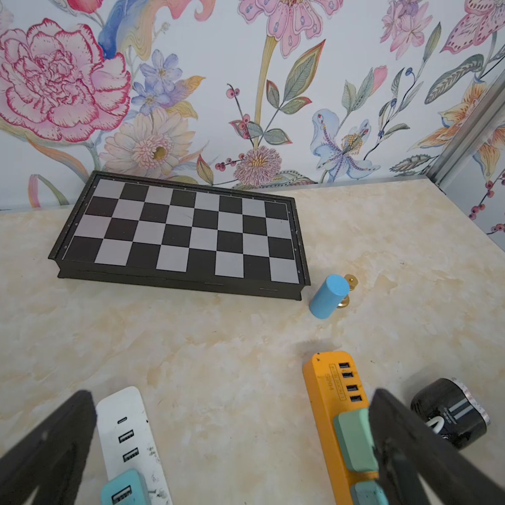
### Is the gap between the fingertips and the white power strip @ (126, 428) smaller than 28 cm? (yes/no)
Yes

